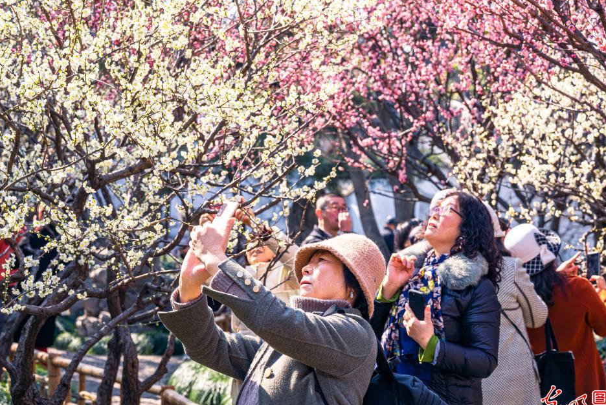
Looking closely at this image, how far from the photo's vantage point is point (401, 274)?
3.73m

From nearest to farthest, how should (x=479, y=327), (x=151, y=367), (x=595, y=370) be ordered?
(x=479, y=327)
(x=595, y=370)
(x=151, y=367)

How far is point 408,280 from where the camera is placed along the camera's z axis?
389cm

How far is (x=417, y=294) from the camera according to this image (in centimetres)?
359

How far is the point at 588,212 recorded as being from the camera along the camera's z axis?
283 inches

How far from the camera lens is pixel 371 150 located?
9.67 metres

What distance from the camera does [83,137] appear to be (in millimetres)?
3537

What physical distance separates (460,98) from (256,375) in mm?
8140

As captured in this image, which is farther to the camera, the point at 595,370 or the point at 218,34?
the point at 595,370

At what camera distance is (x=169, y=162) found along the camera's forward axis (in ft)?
12.1

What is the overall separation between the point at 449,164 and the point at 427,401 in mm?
8948

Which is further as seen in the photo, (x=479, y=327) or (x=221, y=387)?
(x=221, y=387)

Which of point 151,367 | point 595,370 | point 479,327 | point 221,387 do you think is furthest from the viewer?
point 151,367

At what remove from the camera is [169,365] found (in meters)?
11.1

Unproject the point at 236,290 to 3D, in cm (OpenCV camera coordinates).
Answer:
(-19, 26, 231)

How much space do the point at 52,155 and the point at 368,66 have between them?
4947mm

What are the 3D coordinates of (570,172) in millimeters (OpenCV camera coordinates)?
(2292, -256, 6808)

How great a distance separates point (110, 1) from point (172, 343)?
3.13 meters

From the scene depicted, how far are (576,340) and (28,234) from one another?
15.9 ft

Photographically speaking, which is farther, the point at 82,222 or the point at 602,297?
the point at 602,297

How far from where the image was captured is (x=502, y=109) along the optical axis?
27.3 ft

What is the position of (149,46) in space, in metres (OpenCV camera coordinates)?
(-0.78, -0.79, 3.99)

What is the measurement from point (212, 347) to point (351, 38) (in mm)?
2638
